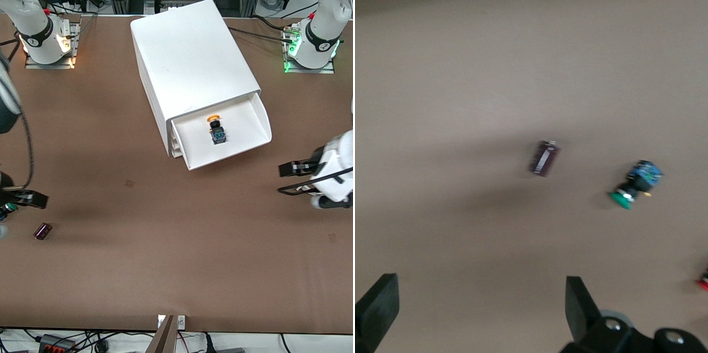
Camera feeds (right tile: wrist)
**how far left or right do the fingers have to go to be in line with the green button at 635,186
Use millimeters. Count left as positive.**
-220

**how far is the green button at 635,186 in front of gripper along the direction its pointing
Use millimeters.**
280

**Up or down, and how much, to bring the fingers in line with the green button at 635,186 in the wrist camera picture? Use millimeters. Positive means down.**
-13

